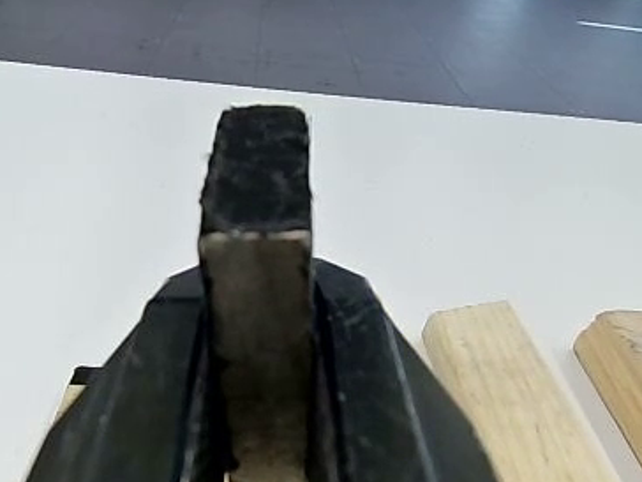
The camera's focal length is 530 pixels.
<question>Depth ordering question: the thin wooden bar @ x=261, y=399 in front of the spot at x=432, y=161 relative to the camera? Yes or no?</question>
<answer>Yes</answer>
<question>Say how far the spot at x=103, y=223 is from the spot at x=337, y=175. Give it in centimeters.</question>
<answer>13.9 cm</answer>
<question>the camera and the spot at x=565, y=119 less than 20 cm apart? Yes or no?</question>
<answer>No</answer>
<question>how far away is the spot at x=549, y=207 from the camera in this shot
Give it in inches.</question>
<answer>13.1 in</answer>
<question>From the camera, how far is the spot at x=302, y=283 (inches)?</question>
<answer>2.5 in</answer>
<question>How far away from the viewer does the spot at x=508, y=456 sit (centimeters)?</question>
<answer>16.8 cm</answer>
